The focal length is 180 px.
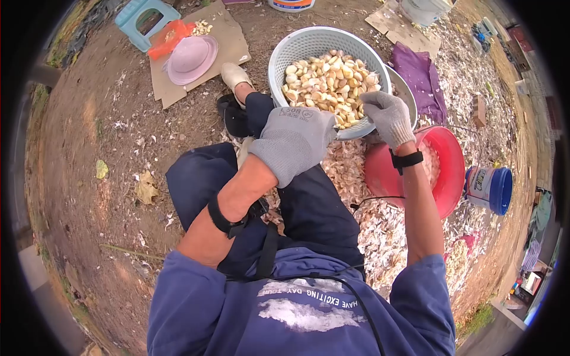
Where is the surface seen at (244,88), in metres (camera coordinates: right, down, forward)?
(-0.174, -0.365, 0.639)

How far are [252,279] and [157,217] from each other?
0.76 meters

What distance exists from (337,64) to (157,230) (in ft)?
3.62

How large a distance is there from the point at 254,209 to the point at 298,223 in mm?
155

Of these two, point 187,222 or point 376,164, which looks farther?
point 376,164

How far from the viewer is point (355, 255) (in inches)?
16.74

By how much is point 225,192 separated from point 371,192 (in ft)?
2.31

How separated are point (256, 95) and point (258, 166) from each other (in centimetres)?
48.4

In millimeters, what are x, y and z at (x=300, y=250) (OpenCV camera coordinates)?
(27, 160, 404)

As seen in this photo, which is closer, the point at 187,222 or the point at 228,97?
the point at 187,222

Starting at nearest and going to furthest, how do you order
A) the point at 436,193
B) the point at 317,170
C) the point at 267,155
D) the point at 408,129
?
the point at 267,155
the point at 408,129
the point at 317,170
the point at 436,193

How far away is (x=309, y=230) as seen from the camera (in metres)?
0.42

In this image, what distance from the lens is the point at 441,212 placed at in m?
0.50

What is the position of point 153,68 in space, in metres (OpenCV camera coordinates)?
(-0.757, -0.632, 0.663)

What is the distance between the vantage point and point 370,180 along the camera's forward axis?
0.73 meters

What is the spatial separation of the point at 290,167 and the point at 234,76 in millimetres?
632

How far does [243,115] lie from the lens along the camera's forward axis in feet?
2.29

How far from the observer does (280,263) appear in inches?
14.55

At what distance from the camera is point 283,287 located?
258mm

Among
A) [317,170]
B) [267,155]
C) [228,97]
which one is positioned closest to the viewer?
[267,155]

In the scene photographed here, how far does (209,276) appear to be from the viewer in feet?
0.77

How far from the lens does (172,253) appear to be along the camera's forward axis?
24.6 cm
